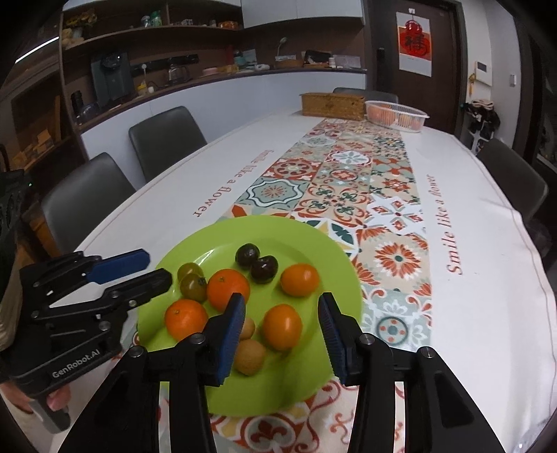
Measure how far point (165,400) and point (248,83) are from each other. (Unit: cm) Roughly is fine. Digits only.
187

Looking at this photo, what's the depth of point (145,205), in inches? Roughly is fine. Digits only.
15

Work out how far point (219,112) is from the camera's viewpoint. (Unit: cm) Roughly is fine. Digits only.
121

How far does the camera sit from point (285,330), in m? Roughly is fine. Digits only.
0.15

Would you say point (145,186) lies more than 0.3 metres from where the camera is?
Yep.

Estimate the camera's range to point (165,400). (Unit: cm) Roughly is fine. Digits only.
13

